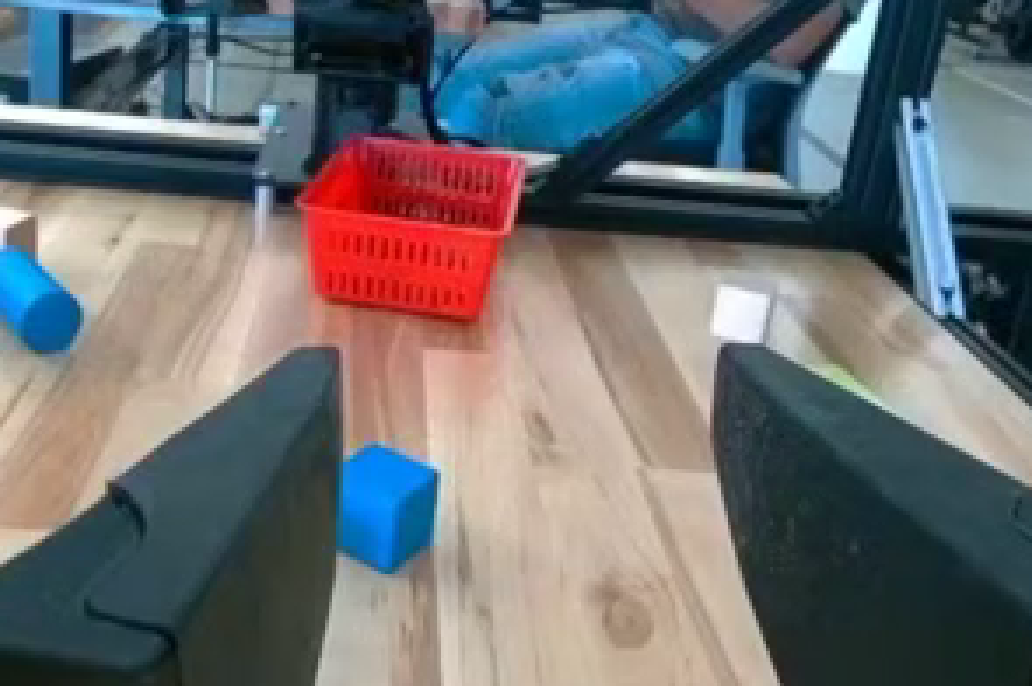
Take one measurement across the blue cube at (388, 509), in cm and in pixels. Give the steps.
True span ≈ 4.3 cm
Edges: (388, 449), (388, 572)
Apparent span = 572 - 449 = 123 px
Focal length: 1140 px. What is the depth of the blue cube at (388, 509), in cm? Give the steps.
Depth = focal length · true span / apparent span = 1140 · 4.3 / 123 = 39.9 cm
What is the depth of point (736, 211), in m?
0.795
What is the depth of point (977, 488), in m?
0.074
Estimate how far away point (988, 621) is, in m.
0.063
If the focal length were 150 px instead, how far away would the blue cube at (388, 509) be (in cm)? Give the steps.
Depth = focal length · true span / apparent span = 150 · 4.3 / 123 = 5.2 cm
